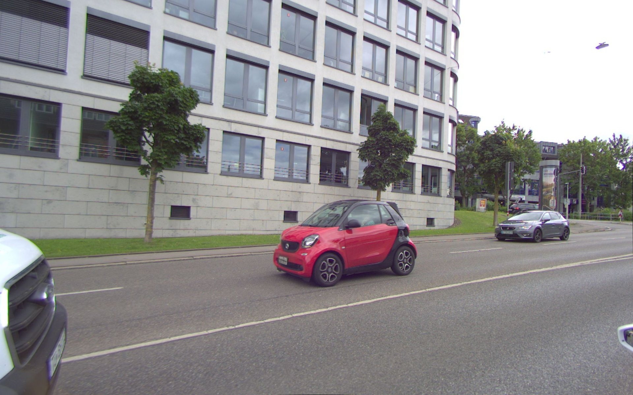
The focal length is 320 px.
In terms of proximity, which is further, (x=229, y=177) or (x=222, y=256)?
(x=229, y=177)

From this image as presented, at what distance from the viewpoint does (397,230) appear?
21.9 ft

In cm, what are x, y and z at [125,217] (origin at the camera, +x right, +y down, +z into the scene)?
(-789, 69, 1323)

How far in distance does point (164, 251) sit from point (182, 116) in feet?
15.8

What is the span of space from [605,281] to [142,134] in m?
13.4

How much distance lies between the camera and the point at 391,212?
7060mm

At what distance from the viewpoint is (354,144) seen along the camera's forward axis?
63.4 ft

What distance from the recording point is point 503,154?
69.5 feet

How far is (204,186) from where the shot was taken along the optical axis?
1483 cm

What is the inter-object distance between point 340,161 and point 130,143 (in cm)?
1424

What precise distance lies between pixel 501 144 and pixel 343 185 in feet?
36.5

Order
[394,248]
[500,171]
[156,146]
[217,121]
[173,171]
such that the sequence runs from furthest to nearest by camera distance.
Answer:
[500,171], [217,121], [173,171], [156,146], [394,248]

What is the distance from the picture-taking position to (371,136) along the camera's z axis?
53.8 ft

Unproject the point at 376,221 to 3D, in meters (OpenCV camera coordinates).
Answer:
(1.14, 0.40, 6.41)

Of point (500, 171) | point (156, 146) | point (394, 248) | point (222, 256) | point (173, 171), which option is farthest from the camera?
point (500, 171)

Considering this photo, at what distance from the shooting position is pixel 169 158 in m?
11.9

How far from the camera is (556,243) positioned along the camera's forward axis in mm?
12553

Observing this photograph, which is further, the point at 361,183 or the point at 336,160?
the point at 336,160

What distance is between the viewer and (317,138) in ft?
58.9

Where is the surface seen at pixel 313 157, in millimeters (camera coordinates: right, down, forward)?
(-314, -2267, 17833)

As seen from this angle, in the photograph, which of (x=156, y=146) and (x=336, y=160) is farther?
(x=336, y=160)

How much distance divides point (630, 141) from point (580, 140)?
9298 millimetres

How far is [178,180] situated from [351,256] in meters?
10.8
